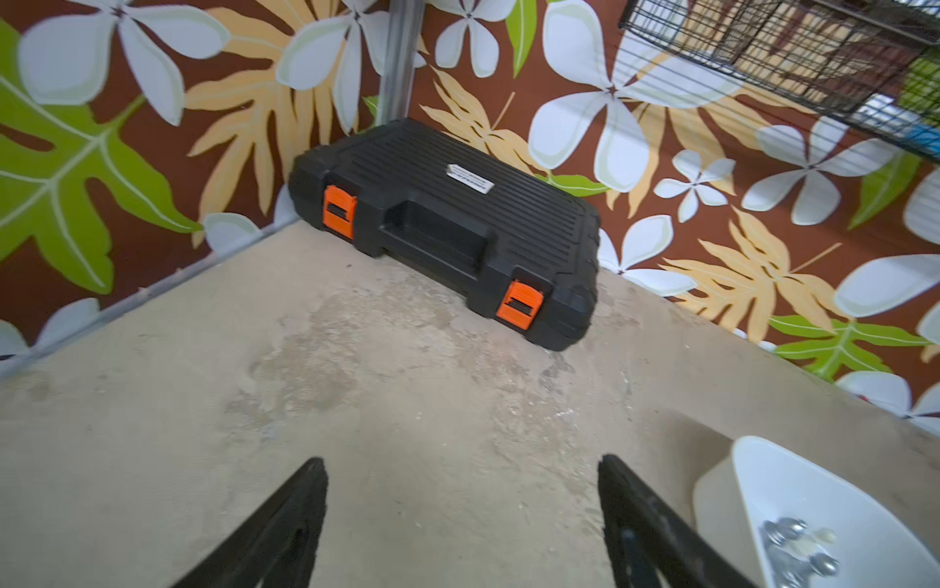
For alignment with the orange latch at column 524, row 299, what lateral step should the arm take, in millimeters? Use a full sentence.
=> To be in line with the orange latch at column 524, row 299, the fingertips should slide 59 millimetres right.
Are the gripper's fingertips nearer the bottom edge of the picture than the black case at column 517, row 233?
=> Yes.
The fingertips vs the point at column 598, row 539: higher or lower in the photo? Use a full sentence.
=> The fingertips are higher in the photo.
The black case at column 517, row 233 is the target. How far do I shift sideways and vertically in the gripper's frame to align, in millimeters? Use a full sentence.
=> The sideways and vertical offset from the gripper's axis to the black case at column 517, row 233 is 59 millimetres right and 31 millimetres down.
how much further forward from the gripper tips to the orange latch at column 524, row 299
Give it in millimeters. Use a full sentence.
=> Looking down the gripper's axis, the fingertips are behind the orange latch at column 524, row 299 by 235 millimetres.
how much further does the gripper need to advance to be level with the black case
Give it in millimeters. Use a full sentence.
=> Ignoring sideways offset, the black case is ahead of the fingertips along the gripper's axis by 304 millimetres.
